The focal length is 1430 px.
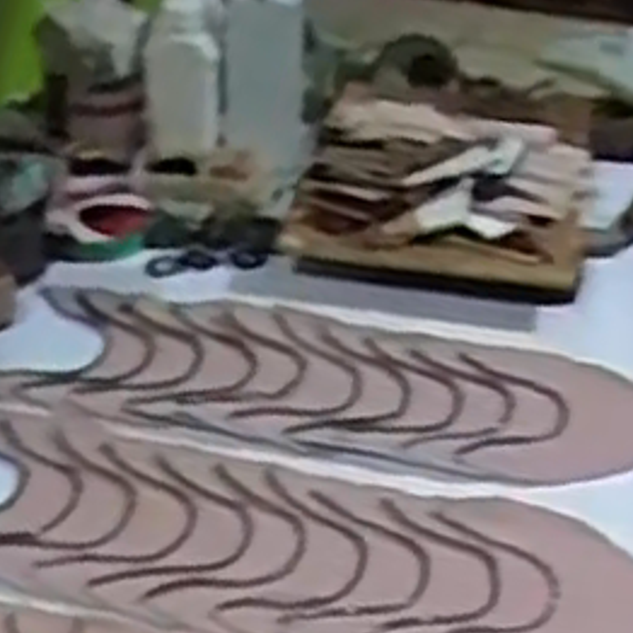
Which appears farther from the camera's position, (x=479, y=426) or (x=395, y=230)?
(x=395, y=230)

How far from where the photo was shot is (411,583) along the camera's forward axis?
950mm

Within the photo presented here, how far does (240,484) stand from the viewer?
101.6 cm

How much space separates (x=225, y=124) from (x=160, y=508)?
555mm

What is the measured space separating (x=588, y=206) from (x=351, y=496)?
0.472 metres

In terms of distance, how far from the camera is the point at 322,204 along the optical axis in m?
1.264

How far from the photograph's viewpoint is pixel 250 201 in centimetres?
139.1

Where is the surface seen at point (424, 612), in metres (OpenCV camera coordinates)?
(0.069, 0.191, 0.918)

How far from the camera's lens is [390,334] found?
3.862 ft

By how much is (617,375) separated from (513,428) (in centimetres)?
11.8

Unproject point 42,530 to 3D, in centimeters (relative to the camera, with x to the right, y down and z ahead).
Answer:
(-18.6, 14.6, 97.9)

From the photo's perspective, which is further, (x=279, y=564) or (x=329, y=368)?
(x=329, y=368)

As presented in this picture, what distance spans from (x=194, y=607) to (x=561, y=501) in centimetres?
28.0

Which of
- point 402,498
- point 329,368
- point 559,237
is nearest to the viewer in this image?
point 402,498

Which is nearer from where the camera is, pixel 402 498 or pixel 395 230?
pixel 402 498

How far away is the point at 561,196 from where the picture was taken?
133.3 cm

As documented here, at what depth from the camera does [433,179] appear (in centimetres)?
127.9

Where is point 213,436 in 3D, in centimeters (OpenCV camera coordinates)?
(-7.6, 8.8, 105.9)

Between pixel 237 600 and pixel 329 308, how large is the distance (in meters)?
0.339

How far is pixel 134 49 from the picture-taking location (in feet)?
4.386

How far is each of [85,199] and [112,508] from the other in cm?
42.6

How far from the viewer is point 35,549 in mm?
958

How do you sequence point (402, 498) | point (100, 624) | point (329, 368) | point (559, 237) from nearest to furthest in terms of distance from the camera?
point (100, 624), point (402, 498), point (329, 368), point (559, 237)
